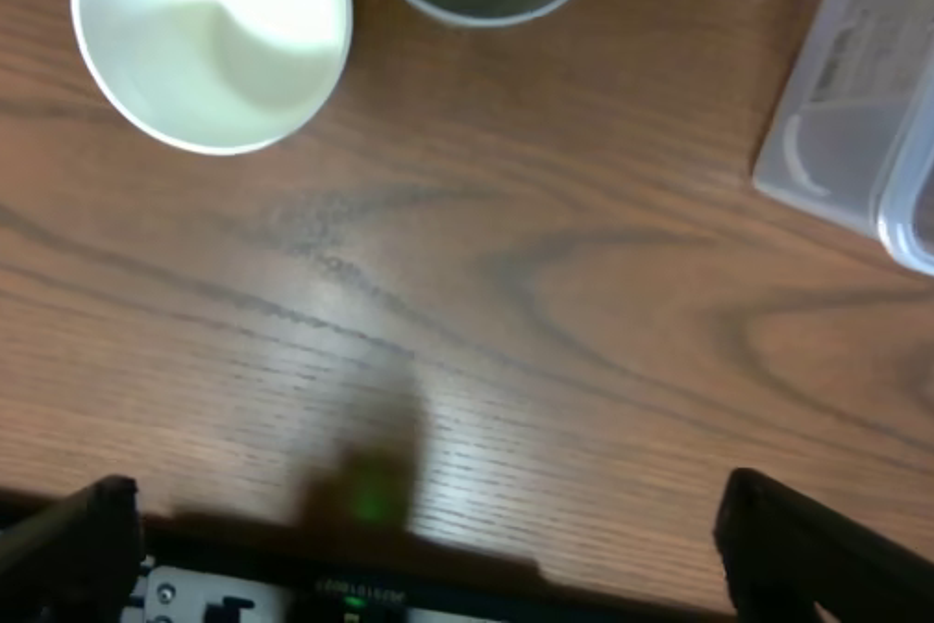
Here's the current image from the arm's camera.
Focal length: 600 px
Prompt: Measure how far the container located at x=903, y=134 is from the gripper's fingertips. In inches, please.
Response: 7 inches

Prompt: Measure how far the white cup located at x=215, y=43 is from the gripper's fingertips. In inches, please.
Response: 8 inches

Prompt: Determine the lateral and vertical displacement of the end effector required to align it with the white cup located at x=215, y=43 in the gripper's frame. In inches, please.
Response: left: 3 inches, up: 2 inches

